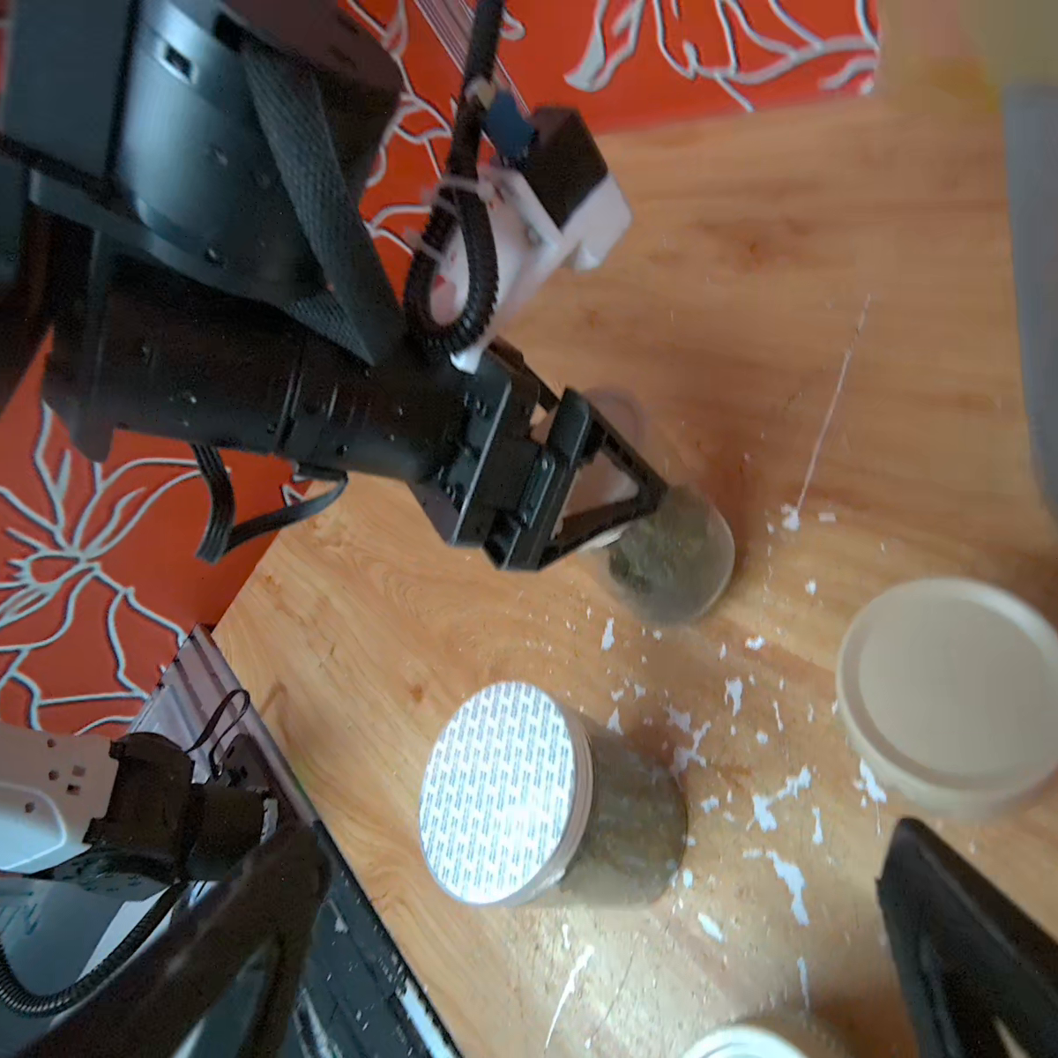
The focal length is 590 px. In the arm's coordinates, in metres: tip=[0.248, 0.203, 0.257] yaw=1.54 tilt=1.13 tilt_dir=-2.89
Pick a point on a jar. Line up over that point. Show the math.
Jar: at (552, 817)
Spot straight below the gripper: (875, 912)
Error right in the picture: about -0.096 m
Error up in the picture: about 0.027 m
Picture right, in the arm's axes = (cos(yaw), sin(yaw)) = (cos(1.54), sin(1.54)) = (0.031, 1.000)
Picture up, in the arm's axes = (-sin(yaw), cos(yaw)) = (-1.000, 0.031)
Move = error right * picture right + error up * picture up = -0.096 * (0.031, 1.000) + 0.027 * (-1.000, 0.031) = (-0.030, -0.095) m
Target = tip + move = (0.248, 0.203) + (-0.030, -0.095) = (0.218, 0.108) m
Length of the move = sqrt((-0.030)^2 + (-0.095)^2) = 0.100 m
Lined up already (within 0.02 m)? 0.100 >= 0.02, so no
